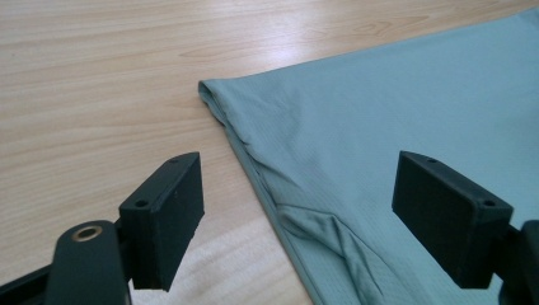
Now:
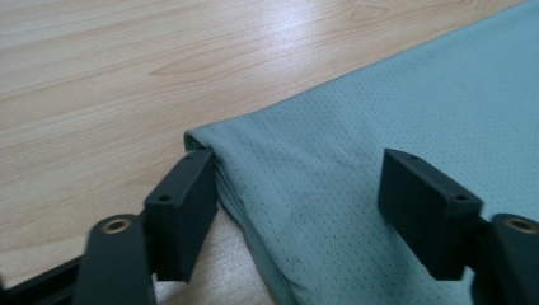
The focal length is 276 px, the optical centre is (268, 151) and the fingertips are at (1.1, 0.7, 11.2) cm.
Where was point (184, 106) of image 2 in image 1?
[199, 73]
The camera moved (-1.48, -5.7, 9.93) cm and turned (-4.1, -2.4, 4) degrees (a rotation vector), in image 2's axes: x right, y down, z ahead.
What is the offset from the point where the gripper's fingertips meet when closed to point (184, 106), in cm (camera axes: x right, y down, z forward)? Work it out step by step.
Match in image 1: (199, 73)
Lens distortion: small
Corrected for the turn = (199, 73) rotated by (4.1, 2.4, -4) degrees = (204, 57)
Disparity in y = 57 - 106 = -49 px
Pixels from centre = 57 - 151 = -94 px
Depth = (focal length * move down - pixels from centre * move ahead) / disparity = (276 * (-5.7) - (-94) * 9.93) / (-49) = (-1573.2 - (-933.42)) / (-49) = -639.78 / (-49) = 13.1 cm
Right of the camera = (x - centre x) * depth / focal length = (184 - 268) * 13.1 / 276 = -4.0 cm
Down from the camera = (y - centre y) * depth / focal length = (106 - 151) * 13.1 / 276 = -2.1 cm
From the fingertips = (right, down, depth) - fingertips = (-4.0, -2.1, 13.1) - (1.1, 0.7, 11.2) = (-5.1, -2.8, 1.9) cm
Between the fingers? no
